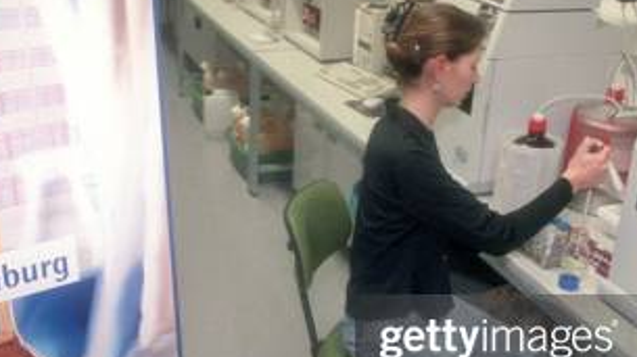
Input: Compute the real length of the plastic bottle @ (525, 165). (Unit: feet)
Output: About 0.7 ft.
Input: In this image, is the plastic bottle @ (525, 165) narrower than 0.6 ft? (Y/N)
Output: Y
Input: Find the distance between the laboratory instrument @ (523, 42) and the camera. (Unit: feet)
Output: It's roughly 7.9 ft from the lens.
